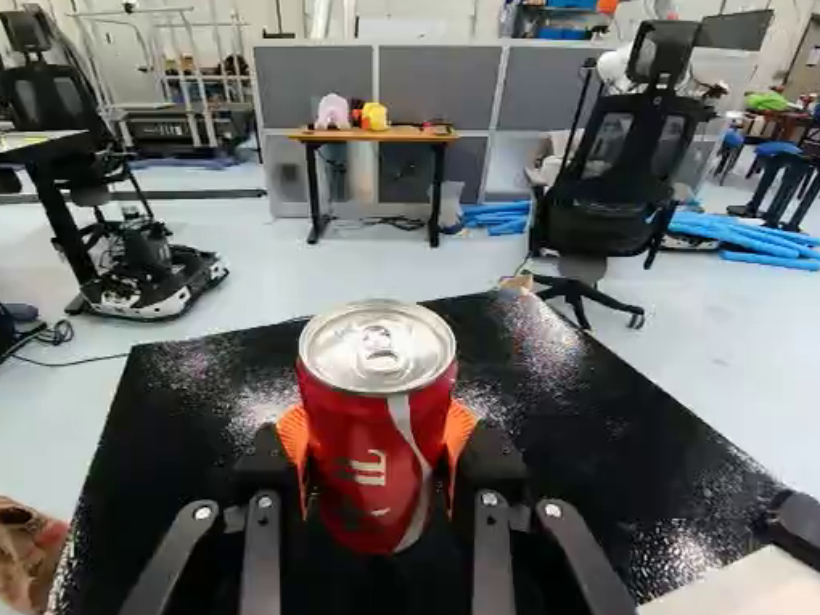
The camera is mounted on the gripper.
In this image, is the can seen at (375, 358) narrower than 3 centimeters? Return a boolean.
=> False
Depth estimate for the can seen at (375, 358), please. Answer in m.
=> 0.129
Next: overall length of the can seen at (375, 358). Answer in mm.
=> 110
